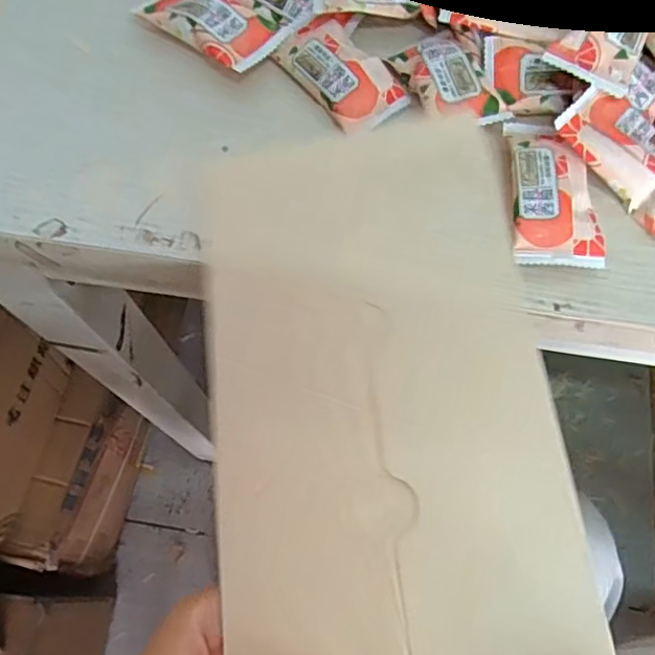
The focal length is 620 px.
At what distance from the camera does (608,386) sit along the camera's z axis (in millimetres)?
1004

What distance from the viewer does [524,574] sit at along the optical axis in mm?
206

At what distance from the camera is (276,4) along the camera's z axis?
1.064ft

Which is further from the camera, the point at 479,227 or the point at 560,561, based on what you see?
the point at 479,227

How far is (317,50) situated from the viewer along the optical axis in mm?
306

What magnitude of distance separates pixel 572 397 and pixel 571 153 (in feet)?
2.605

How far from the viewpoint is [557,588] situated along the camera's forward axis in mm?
202

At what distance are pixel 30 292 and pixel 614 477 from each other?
2.927 feet

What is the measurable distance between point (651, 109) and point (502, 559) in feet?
0.727

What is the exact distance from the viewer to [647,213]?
0.914ft

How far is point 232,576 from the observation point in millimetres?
221

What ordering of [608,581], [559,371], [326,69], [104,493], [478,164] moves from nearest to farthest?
[478,164]
[326,69]
[608,581]
[104,493]
[559,371]

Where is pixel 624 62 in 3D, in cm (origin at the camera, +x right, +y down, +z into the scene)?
(13.4, -12.0, 27.9)

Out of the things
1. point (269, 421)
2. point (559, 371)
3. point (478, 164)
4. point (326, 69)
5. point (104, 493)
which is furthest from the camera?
point (559, 371)

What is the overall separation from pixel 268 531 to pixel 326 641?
0.042 meters

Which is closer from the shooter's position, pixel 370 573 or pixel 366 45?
pixel 370 573

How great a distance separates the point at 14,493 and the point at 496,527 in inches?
24.05

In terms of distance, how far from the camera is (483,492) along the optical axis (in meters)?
0.216

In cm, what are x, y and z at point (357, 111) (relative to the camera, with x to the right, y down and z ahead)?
(1.4, -10.5, 29.9)

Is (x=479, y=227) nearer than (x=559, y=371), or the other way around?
(x=479, y=227)

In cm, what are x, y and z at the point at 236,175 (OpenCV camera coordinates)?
(-4.2, -7.1, 29.0)

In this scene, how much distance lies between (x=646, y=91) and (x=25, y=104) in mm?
302

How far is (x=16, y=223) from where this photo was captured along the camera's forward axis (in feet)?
0.931
